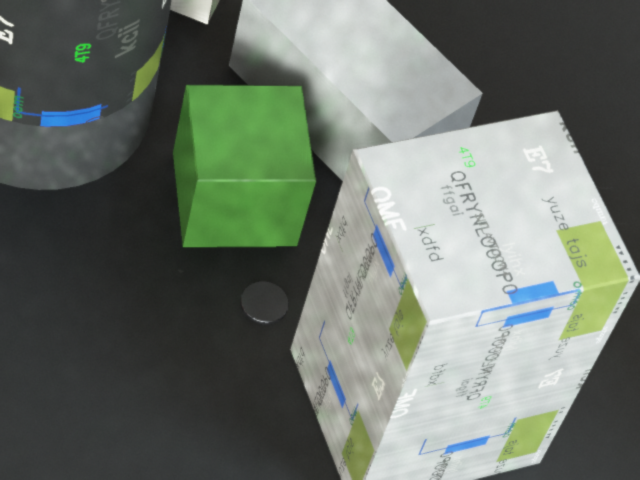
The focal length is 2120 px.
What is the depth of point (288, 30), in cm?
80.8
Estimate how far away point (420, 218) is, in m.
0.67
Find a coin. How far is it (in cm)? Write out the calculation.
Location: (264, 302)
Edges: (242, 295), (286, 310)
Size in the image = sqrt((286 - 242)^2 + (310 - 295)^2) = 46 px
True size ≈ 1.7 cm
Depth = focal length * true size / size in the image = 2120 * 1.7 / 46 = 78.3 cm
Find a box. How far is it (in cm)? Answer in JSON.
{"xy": [459, 301], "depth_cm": 65.1}
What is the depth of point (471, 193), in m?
0.68
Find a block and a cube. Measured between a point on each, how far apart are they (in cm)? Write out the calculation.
Block: at (352, 72), depth ≈ 80.2 cm
Cube: at (243, 166), depth ≈ 76.9 cm
Offset across the image ≈ 5.4 cm
Depth offset = 80.2 - 76.9 = 3.3 cm
Total distance = sqrt(offset across the image^2 + depth offset^2) = sqrt(5.4^2 + 3.3^2) = 6.3 cm
